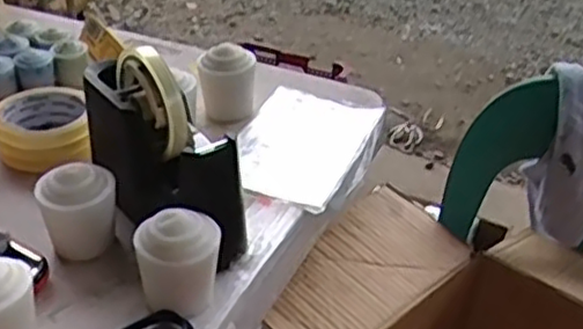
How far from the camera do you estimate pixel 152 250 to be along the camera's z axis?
475 millimetres

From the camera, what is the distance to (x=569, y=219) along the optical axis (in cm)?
75.9

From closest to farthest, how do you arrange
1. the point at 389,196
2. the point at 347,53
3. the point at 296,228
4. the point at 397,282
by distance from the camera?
the point at 296,228
the point at 397,282
the point at 389,196
the point at 347,53

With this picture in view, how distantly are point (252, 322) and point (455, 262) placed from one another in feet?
0.931

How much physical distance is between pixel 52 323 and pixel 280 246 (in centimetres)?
18.3

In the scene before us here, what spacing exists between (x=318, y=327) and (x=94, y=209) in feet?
0.770

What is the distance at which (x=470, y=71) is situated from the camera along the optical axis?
2.560 meters

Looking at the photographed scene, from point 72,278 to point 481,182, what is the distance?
0.465m

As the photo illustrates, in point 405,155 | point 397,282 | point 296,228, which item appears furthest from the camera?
point 405,155

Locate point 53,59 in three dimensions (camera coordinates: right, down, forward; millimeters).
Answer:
(-249, -110, 773)

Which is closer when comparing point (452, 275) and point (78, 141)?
point (78, 141)

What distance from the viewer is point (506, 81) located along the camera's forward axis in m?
2.505

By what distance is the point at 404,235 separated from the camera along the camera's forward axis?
761mm

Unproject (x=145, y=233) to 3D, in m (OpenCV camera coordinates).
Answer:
(-0.097, 0.046, 0.485)

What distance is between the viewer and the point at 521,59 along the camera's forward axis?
2.686 meters

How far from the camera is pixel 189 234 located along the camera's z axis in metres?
0.476

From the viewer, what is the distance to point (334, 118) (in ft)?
2.492

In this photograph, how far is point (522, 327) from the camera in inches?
29.37

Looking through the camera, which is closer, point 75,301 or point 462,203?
point 75,301

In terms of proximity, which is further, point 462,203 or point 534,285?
point 462,203

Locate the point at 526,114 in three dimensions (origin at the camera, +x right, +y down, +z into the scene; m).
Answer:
(0.251, -0.054, 0.763)

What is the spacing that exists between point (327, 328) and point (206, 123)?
0.248 meters

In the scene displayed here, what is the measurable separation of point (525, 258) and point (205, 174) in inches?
16.35
